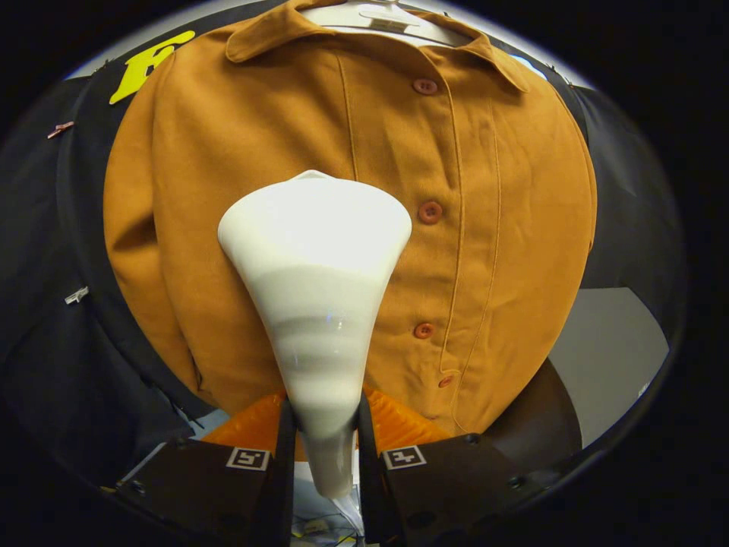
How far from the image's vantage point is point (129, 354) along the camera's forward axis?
60.0 centimetres

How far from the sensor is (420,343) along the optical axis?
180 mm

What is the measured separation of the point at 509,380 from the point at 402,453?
0.694 ft

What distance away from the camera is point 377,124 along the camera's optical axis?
118 millimetres

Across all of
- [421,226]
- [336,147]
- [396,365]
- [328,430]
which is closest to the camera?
[328,430]

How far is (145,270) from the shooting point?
4.82 inches

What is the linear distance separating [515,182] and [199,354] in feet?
0.90

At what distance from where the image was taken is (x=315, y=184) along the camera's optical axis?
0.13 m

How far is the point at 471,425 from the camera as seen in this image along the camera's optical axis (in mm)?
232

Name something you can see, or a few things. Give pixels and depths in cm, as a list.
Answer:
- hanging brown shirt [481,251]: 15.7 cm
- white steamer [316,304]: 11.4 cm

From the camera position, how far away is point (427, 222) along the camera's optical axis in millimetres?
147

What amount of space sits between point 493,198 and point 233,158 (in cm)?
16.3

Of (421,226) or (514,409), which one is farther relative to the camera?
(514,409)

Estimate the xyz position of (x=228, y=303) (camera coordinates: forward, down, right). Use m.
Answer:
(0.145, 0.022, -0.089)

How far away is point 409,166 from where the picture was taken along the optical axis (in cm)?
13.1

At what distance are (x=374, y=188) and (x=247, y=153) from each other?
0.08 metres

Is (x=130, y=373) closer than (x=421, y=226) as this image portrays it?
No

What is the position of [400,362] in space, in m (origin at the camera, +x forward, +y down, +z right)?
(0.185, 0.080, 0.031)
